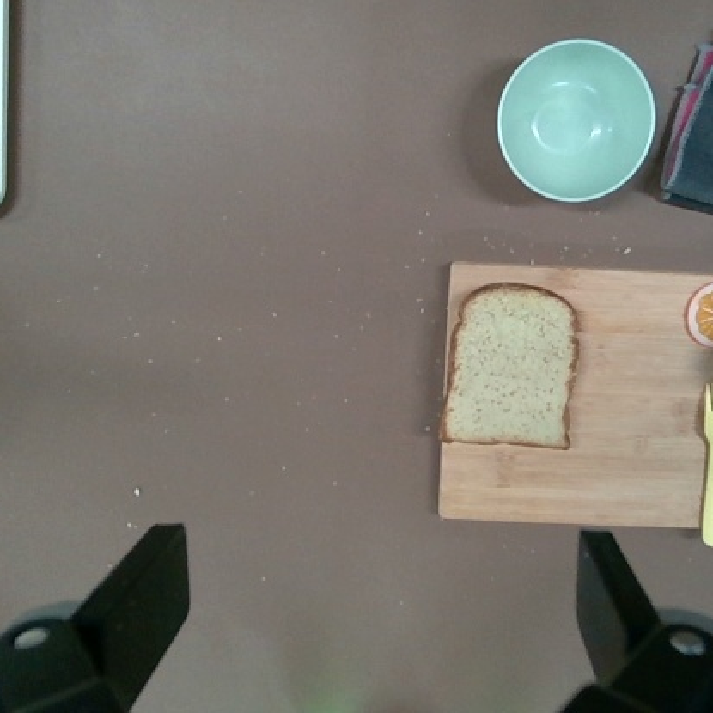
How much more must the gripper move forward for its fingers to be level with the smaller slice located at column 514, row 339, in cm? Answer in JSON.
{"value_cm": 41.1}
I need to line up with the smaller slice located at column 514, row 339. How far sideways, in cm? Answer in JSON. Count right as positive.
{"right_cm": 8.6}
